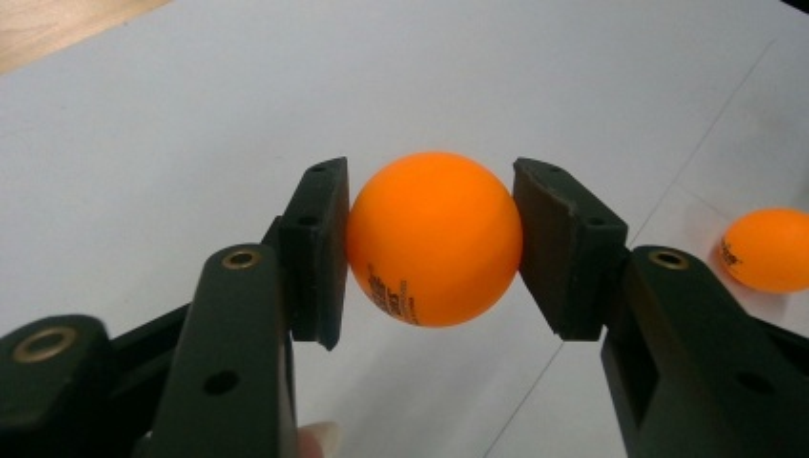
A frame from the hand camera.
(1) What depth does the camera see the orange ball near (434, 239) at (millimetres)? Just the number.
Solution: 96
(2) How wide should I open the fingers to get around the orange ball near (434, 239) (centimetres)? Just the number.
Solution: 4.5
